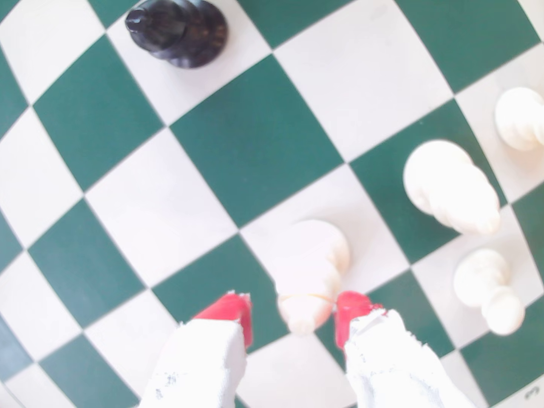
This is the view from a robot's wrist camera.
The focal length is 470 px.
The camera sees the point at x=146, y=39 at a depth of 9.0 centimeters.
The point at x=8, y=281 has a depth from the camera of 15.4 centimeters.
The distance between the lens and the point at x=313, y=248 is 12.9 centimeters.
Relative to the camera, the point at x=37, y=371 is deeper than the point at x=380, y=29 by 4.5 centimeters.
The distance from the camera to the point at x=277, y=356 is 14.8 centimeters.
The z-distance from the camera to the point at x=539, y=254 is 13.0 centimeters.
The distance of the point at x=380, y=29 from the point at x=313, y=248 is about 6.5 centimeters.
